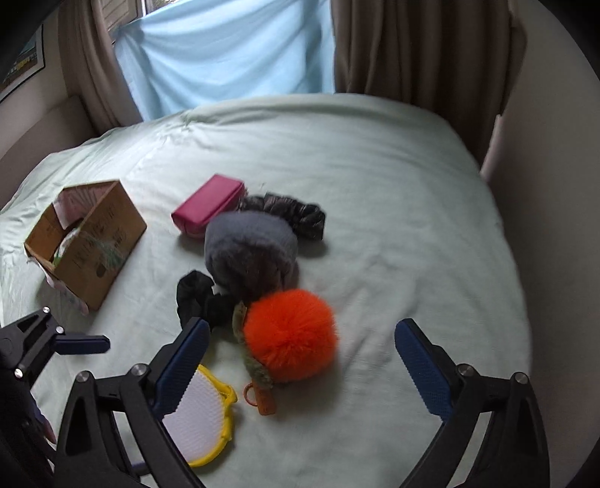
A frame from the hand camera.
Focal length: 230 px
Query: how far away is the spot at pixel x=463, y=326 from the camera in this shot
(Unit: cm)
Result: 17.7 centimeters
Query: i need the depth for the spot at pixel x=340, y=372
(Unit: cm)
Result: 16.9 centimeters
Query: Where along the depth axis is the spot at pixel x=358, y=407, counting from the camera? (Unit: cm)
Result: 14.9 centimeters
Query: Which has the lower depth value, the spot at pixel x=350, y=341 or the spot at pixel x=410, y=245?
Result: The spot at pixel x=350, y=341
